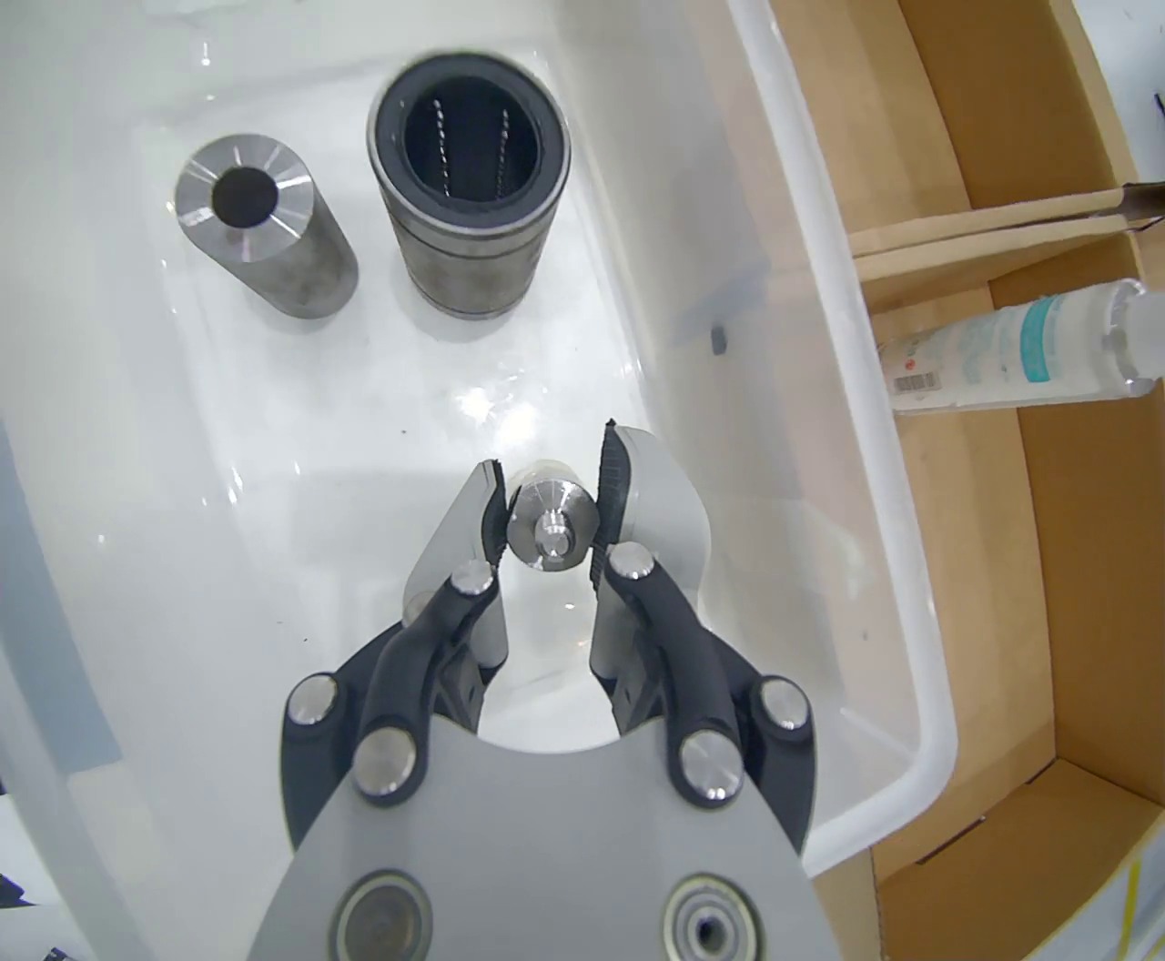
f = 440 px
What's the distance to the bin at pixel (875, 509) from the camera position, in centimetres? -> Looks like 10.1 cm.
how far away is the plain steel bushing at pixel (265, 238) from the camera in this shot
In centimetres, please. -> It's roughly 11.7 cm from the lens.
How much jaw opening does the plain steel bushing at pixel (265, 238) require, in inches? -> About 1.4 in across.
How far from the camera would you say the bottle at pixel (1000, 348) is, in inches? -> The camera is 6.0 in from the bottle at pixel (1000, 348).
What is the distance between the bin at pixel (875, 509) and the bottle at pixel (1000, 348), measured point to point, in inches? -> Somewhere around 4.6 in.
